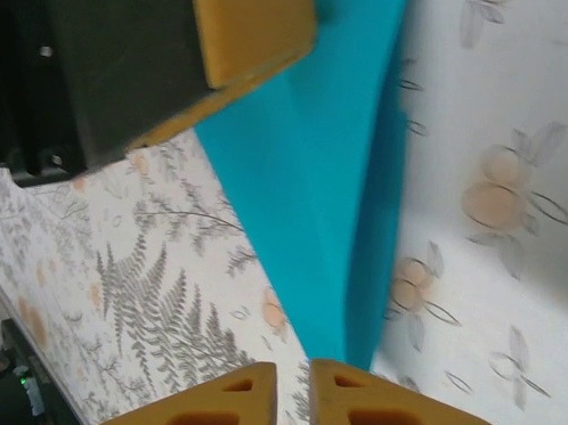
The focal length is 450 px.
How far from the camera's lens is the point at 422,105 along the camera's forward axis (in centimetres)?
11.7

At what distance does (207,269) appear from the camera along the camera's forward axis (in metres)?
0.203

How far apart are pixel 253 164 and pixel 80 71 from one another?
7.4 centimetres

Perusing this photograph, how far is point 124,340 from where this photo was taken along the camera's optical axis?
0.929ft

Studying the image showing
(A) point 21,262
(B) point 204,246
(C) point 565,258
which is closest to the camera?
(C) point 565,258

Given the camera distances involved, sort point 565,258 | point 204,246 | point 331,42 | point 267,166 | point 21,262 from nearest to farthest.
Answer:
point 565,258, point 331,42, point 267,166, point 204,246, point 21,262

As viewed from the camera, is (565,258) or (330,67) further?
(330,67)

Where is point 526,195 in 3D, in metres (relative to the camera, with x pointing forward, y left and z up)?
(0.103, -0.056, 0.004)

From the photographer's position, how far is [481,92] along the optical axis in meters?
0.106

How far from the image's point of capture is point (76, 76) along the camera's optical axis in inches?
4.04

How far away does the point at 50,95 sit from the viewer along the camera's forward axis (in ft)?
0.363

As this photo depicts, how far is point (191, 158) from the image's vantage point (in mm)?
196

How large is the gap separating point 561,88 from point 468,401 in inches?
3.30

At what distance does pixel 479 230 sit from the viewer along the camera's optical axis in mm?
112

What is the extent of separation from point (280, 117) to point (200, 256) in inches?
3.24

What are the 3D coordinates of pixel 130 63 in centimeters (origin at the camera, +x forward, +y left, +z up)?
(10.2, 3.5, 3.4)

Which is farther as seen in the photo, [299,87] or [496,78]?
[299,87]

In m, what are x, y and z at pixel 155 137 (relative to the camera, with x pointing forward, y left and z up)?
(0.123, 0.035, 0.020)

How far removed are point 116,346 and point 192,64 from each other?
24.4cm

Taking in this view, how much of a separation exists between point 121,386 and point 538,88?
0.986 ft

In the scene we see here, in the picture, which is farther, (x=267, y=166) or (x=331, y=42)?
(x=267, y=166)

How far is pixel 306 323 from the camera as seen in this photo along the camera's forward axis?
0.522 ft

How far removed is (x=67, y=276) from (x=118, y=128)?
27.1cm
